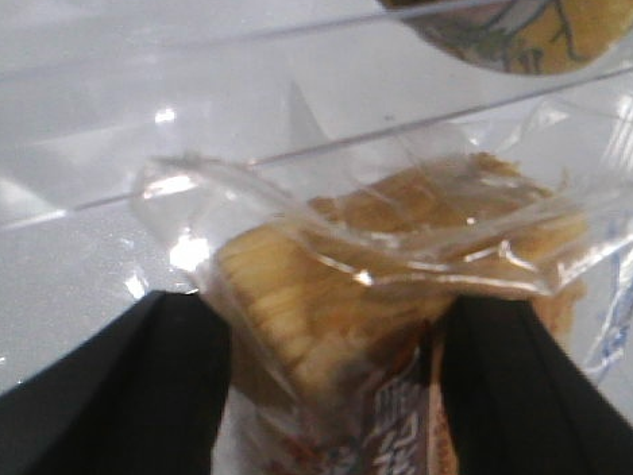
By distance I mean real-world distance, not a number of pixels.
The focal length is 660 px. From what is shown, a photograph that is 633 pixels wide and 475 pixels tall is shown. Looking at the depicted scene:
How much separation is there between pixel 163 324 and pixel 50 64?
0.275m

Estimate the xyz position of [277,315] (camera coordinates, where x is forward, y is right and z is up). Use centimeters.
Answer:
(11.0, -0.6, -1.3)

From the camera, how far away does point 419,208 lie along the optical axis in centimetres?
14.1

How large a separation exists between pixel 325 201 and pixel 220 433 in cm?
5.3

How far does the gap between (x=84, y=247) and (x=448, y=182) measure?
0.649 feet

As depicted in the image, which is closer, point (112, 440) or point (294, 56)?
point (112, 440)

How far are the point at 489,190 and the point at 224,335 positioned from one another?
0.069 metres

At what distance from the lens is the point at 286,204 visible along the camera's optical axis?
145 mm

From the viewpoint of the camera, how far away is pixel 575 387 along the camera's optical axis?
0.090m

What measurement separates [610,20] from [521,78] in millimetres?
19

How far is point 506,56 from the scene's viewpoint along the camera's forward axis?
0.403ft

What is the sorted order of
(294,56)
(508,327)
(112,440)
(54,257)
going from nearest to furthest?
1. (112,440)
2. (508,327)
3. (54,257)
4. (294,56)

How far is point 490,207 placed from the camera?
13.8 centimetres

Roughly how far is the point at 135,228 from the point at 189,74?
9.8cm

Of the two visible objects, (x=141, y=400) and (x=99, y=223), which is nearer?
(x=141, y=400)

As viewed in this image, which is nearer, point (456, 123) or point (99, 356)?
point (99, 356)

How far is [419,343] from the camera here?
4.48 inches

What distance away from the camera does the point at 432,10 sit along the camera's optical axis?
11.8 cm

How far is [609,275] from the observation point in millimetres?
143

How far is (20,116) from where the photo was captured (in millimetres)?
318

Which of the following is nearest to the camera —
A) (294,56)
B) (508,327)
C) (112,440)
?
(112,440)

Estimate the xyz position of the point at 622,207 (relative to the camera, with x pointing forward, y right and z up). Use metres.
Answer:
(0.140, 0.065, 0.006)

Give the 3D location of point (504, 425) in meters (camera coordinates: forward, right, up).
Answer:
(0.083, 0.023, -0.023)
